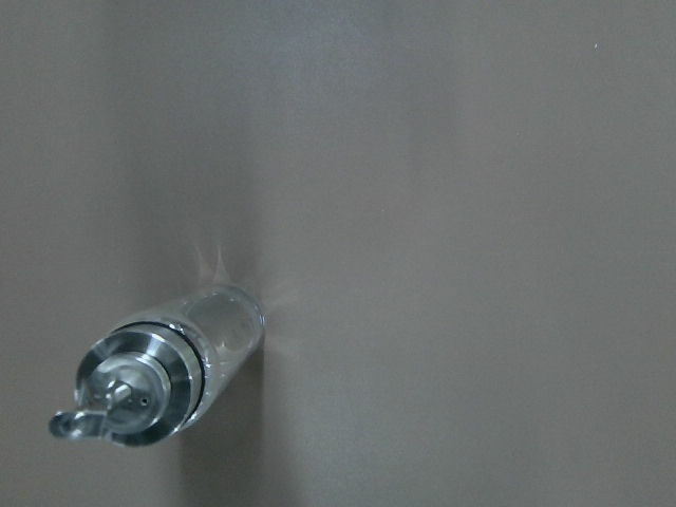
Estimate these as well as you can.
The z-distance from the camera to the spot at 434,110 is fourteen inches.
The z-distance from the camera to the spot at 25,207 is fourteen inches.
The z-distance from the camera to the spot at 380,22 is fourteen inches.
